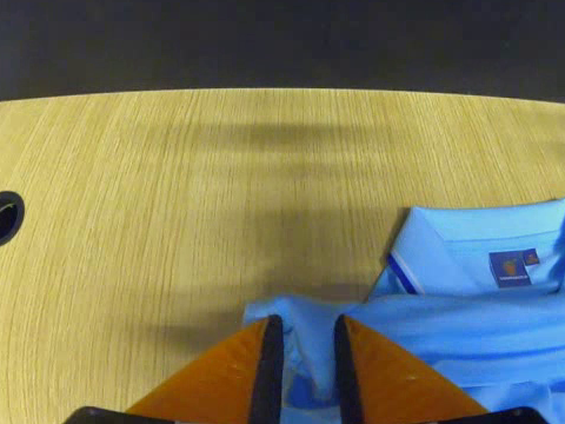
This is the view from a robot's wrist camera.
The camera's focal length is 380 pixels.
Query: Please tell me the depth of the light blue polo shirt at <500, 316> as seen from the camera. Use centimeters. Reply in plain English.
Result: Estimated at 19.3 cm.
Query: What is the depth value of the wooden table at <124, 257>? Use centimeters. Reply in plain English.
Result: Somewhere near 23.8 cm.
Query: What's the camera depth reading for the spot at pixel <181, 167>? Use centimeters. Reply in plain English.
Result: It's about 27.1 cm away.
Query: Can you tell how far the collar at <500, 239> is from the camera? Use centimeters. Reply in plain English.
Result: About 23.2 cm from the camera.
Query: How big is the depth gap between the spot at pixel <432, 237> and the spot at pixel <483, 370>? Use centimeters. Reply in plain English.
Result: About 5.1 cm.
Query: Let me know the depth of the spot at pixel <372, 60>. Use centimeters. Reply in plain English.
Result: 26.5 cm.
